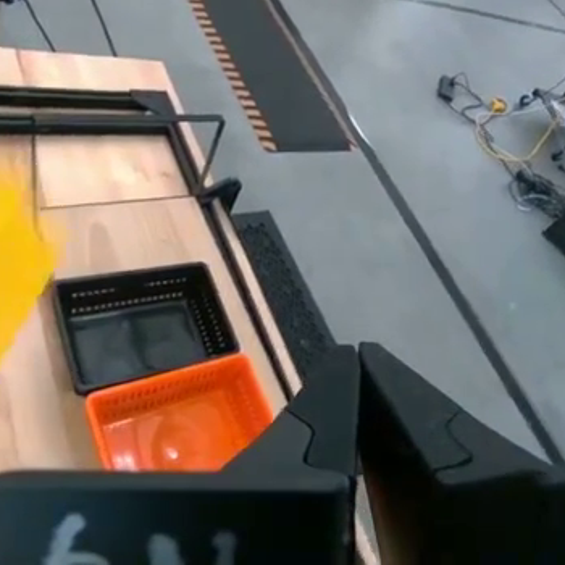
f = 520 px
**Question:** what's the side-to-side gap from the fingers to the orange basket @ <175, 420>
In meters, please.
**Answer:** My estimate is 0.139 m to the left.

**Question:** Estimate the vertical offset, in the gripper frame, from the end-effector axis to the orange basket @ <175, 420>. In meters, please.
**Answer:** It's 0.252 m down in the gripper's frame.

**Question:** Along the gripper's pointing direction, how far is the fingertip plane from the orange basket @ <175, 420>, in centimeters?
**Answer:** About 32.6 cm, forward only.

